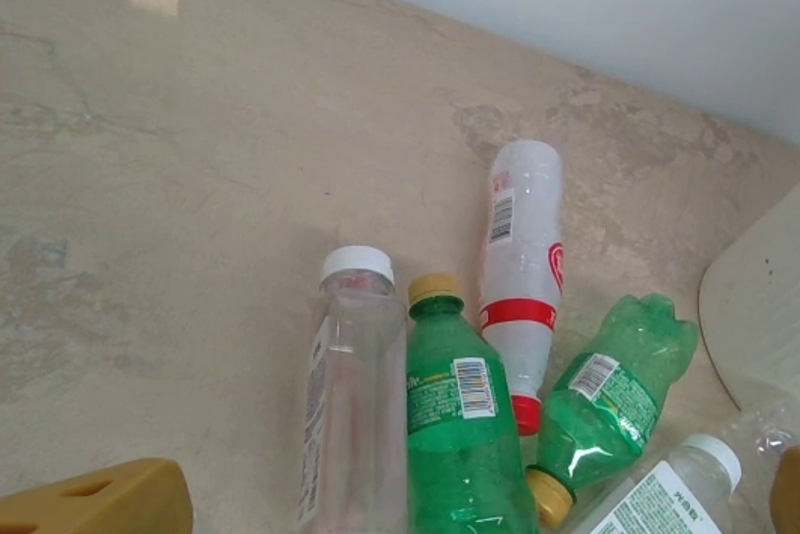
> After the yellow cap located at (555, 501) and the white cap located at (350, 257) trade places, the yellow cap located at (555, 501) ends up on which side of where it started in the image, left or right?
left
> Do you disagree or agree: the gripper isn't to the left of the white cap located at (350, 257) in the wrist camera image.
agree
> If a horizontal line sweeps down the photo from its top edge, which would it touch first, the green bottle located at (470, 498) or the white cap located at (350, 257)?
the white cap
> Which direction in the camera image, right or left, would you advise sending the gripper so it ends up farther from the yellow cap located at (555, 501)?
left
